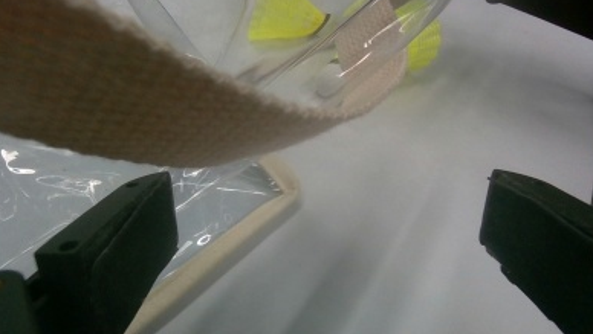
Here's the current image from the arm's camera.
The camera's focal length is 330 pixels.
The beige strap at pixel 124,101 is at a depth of 0.041 m.
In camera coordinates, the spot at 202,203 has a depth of 0.168 m.
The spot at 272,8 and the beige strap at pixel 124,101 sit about 0.259 m from each other.
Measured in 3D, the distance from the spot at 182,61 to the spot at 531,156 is 0.291 m.
